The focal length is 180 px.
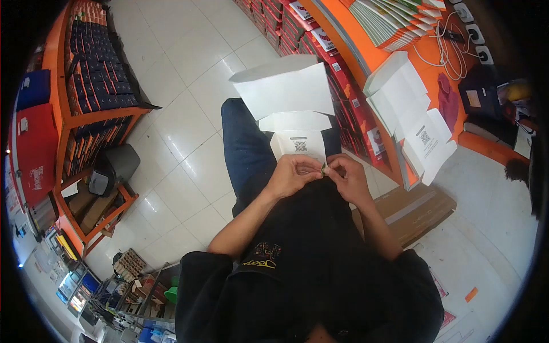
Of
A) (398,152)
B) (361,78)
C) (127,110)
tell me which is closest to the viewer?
(361,78)

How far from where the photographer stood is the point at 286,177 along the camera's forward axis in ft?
1.19

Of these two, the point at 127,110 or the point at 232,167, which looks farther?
the point at 127,110

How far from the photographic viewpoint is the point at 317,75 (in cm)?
25.0

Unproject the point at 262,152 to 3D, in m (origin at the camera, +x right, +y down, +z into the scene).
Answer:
(-0.033, -0.066, 0.481)

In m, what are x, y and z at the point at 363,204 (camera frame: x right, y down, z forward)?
(0.177, 0.057, 0.316)

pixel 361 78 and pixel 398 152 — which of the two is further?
pixel 398 152

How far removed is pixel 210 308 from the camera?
0.717 feet

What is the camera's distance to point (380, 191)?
1.32 metres

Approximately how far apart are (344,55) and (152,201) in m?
1.73

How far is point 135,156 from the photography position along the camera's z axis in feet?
3.79

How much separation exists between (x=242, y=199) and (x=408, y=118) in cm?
50.1

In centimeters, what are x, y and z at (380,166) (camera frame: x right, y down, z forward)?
(35.6, -3.4, 51.1)

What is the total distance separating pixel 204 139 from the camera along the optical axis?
3.706 ft

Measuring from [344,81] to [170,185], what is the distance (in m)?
1.42

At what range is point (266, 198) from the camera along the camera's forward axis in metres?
0.36

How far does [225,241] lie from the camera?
359mm

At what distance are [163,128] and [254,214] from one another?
116.3 cm

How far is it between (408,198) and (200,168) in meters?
1.65

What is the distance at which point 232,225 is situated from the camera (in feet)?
1.20

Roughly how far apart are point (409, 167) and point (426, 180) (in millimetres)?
63

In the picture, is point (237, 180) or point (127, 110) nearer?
point (237, 180)

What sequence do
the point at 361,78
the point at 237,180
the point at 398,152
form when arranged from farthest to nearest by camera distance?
the point at 237,180 → the point at 398,152 → the point at 361,78
